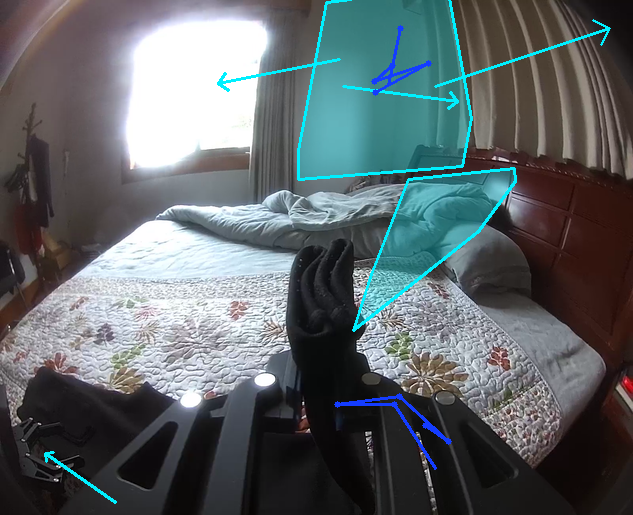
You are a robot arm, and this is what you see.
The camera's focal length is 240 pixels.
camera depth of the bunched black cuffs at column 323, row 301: 10.4 cm.
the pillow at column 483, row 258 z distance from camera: 64.0 cm.
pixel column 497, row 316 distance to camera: 54.4 cm.
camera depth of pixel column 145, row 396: 27.9 cm.
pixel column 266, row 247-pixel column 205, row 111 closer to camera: Pixel column 266, row 247.
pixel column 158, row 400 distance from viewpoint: 28.2 cm.
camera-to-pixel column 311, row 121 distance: 188.4 cm.
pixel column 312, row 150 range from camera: 198.3 cm.
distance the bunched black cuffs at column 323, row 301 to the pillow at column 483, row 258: 75.0 cm.
